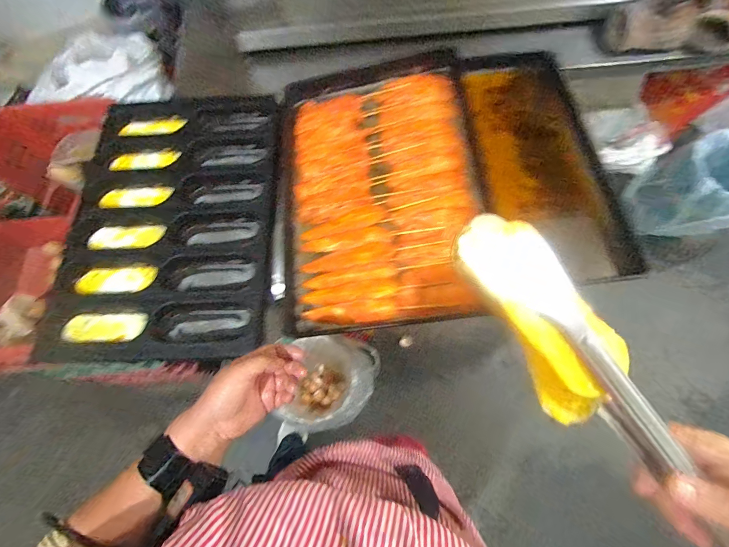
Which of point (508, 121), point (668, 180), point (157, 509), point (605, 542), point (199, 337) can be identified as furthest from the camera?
point (668, 180)

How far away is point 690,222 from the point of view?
1.282 m

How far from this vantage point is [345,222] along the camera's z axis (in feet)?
2.293

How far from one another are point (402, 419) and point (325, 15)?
1345 millimetres

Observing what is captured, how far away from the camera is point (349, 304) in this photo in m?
0.638

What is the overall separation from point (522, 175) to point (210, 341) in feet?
2.409

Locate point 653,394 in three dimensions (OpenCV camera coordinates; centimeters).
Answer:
(125.5, 52.5, 148.5)

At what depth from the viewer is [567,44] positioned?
3.380 ft

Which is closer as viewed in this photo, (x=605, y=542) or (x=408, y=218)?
(x=408, y=218)

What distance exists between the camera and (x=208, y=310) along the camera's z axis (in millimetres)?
668

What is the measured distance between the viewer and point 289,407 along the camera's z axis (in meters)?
1.139

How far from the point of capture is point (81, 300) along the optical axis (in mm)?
656

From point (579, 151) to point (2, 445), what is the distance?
214.0 centimetres

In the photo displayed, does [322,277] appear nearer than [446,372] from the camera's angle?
Yes

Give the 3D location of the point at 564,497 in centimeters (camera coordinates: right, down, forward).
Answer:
(69.3, 77.6, 118.4)

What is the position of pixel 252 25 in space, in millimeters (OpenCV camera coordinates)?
(-299, -660, 909)

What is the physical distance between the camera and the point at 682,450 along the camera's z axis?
0.810ft

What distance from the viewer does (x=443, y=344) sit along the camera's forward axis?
1.345 m

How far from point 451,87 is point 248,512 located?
81.5cm

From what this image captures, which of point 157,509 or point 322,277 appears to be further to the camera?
point 322,277

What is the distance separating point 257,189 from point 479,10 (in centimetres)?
87.0

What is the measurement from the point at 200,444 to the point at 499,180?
731 mm

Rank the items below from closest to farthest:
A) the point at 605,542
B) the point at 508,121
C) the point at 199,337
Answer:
the point at 199,337
the point at 508,121
the point at 605,542
